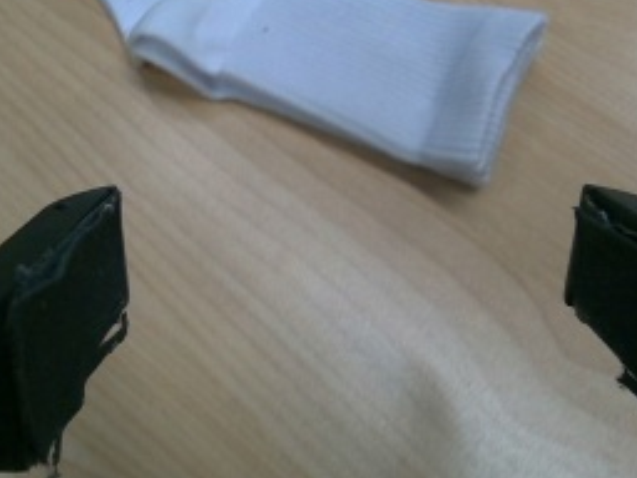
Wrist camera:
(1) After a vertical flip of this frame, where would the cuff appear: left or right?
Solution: right
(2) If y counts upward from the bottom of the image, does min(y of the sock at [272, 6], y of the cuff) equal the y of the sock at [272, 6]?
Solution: no
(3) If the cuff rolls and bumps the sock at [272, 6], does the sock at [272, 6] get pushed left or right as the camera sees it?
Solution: left
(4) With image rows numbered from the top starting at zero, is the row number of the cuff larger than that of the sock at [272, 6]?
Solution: yes
